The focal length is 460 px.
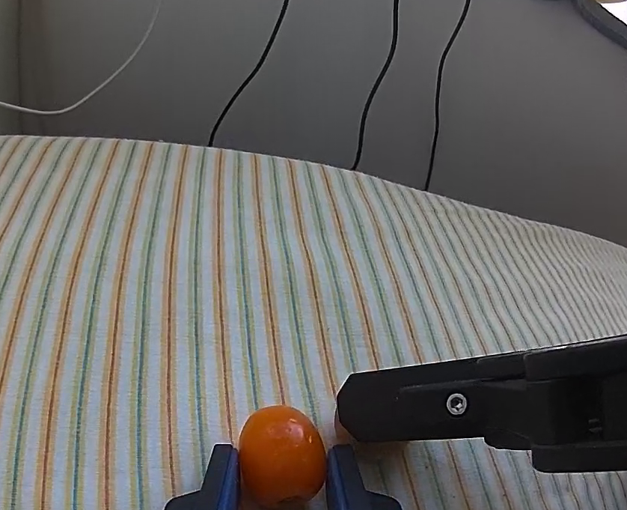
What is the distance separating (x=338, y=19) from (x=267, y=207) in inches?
8.44

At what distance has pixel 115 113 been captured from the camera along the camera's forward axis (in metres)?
0.362

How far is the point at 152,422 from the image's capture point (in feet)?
0.397

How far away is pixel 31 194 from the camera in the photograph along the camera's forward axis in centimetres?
18.0

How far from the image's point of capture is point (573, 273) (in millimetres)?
273

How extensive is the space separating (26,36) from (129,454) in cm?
37.8

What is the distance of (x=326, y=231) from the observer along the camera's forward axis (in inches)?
8.45

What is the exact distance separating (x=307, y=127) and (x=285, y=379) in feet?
0.966

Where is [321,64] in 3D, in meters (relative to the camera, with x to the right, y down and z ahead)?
(0.008, -0.161, 0.362)

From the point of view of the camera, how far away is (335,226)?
21.9cm

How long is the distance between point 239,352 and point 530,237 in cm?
22.4

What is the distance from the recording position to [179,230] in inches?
7.34

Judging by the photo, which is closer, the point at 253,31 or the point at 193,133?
the point at 253,31

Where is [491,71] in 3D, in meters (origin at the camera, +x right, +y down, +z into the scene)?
(0.169, -0.180, 0.392)

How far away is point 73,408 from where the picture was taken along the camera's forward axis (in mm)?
116

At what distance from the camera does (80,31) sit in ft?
1.037

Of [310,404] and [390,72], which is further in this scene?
[390,72]

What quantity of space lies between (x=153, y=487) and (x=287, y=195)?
156 mm

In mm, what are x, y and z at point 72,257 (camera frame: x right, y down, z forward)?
(-92, -2, 159)

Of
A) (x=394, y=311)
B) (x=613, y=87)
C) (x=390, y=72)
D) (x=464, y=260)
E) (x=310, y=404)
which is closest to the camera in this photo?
(x=310, y=404)

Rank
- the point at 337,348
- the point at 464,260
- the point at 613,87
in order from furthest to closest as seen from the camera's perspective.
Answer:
the point at 613,87 > the point at 464,260 > the point at 337,348

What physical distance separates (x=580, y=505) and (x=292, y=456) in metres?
0.125

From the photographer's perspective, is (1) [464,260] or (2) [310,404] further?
(1) [464,260]
